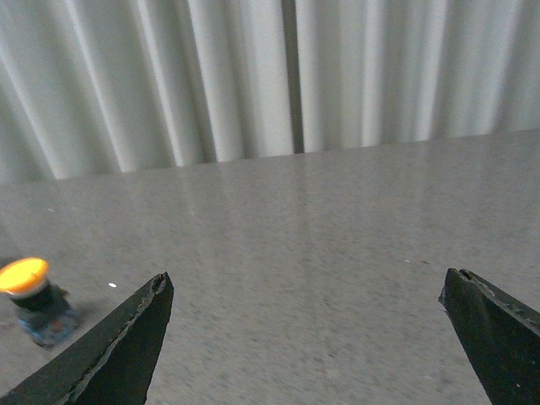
<question>How far past the fingertips, in the pointing direction, is the yellow cap? Report lengths in centimetres.</question>
<answer>about 13 cm</answer>
<question>Identify whether the yellow cap is left or right of the gripper in the image.</question>
<answer>left</answer>
